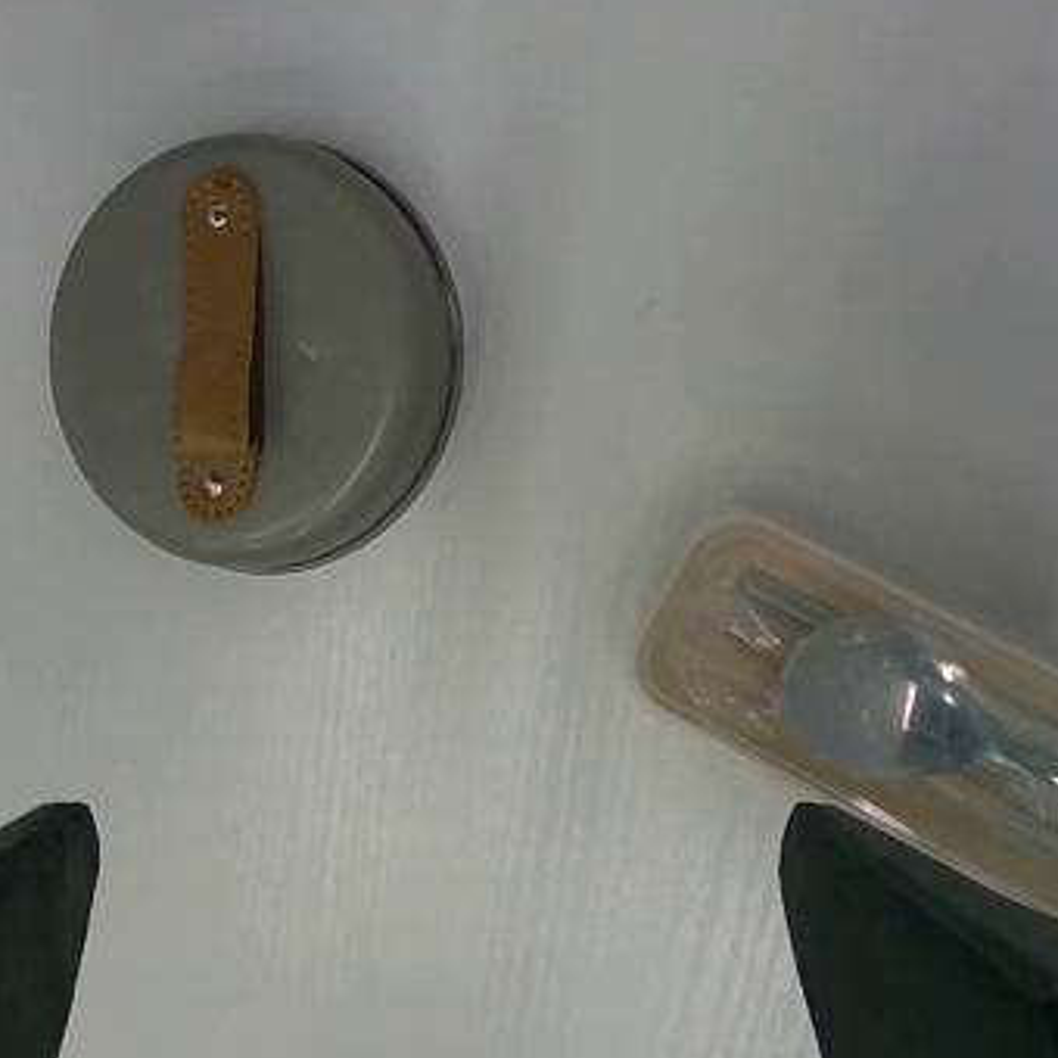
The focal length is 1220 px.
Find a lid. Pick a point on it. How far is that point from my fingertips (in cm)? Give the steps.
Where the fingertips would meet: pixel (433, 832), depth ≈ 14.9 cm
Lid: pixel (350, 350), depth ≈ 28.7 cm
Ahead = object depth - fingertip depth = 28.7 - 14.9 = 13.8 cm
Right of the fingertips ≈ -2.1 cm
Down from the fingertips ≈ -9.5 cm
Straight-line distance = √(ahead² + right² + down²) = √(13.8² + (-2.1)² + (-9.5)²) = 16.9 cm
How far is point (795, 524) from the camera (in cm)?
28.5
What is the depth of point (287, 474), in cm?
29.6
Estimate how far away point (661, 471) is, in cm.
29.2
